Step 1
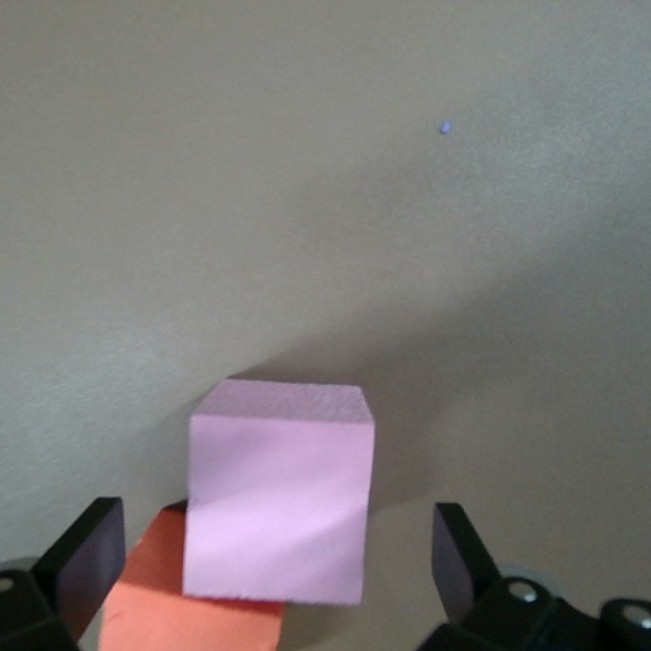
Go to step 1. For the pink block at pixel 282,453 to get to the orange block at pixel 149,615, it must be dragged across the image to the left.
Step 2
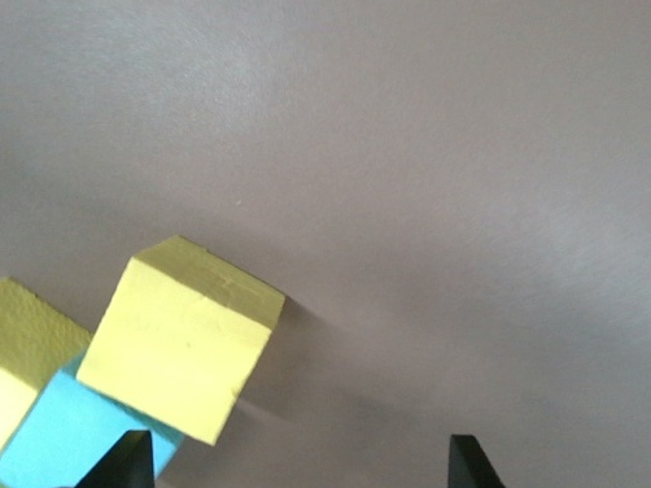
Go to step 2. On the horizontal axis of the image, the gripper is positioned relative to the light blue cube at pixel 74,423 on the right.
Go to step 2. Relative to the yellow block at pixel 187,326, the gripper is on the right.
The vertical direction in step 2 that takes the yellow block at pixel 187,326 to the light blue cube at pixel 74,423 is down.
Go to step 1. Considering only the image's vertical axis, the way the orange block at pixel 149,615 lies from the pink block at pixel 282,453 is down.
